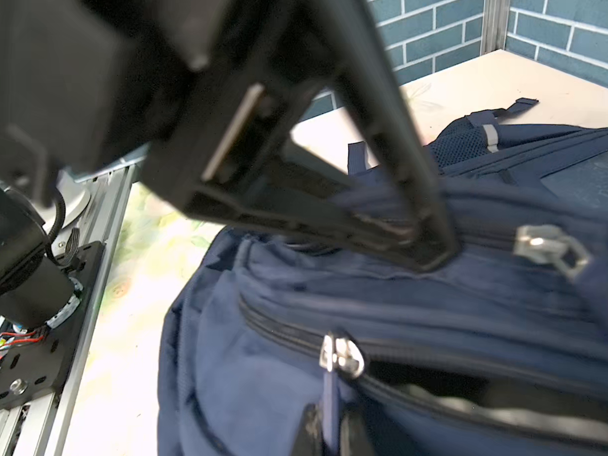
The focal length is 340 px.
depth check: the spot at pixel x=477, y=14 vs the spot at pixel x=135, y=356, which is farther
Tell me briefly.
The spot at pixel x=477, y=14, by depth.
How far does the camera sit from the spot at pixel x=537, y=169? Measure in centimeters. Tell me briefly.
31.7 centimeters.
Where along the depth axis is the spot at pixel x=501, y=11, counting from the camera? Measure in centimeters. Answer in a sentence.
Its depth is about 61.6 centimeters.
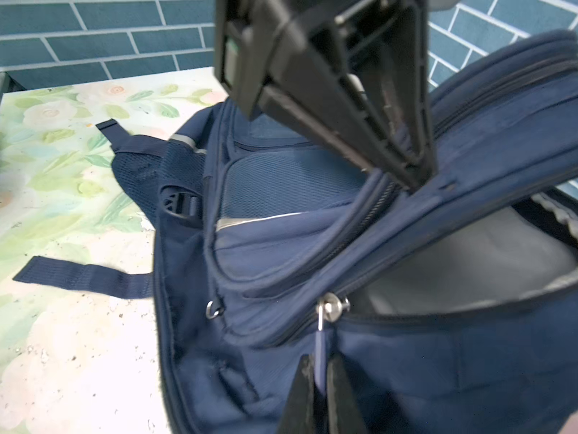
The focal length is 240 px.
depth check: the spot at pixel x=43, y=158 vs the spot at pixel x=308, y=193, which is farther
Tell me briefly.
The spot at pixel x=43, y=158, by depth.
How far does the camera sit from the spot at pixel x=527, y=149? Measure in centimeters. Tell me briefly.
8.8 centimeters.
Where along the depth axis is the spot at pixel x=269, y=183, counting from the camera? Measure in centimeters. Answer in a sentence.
Its depth is about 19.0 centimeters.
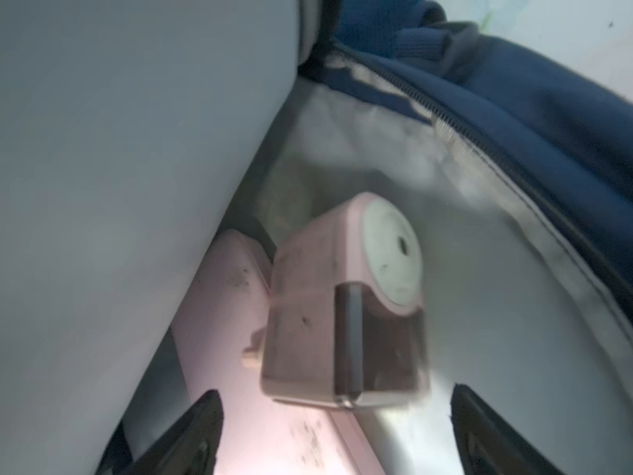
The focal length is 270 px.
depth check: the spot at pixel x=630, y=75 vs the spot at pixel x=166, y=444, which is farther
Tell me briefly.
The spot at pixel x=630, y=75, by depth.
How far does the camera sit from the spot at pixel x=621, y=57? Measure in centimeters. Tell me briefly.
14.2 centimeters.
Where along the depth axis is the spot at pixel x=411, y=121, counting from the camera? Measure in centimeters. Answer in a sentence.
Its depth is about 11.6 centimeters.
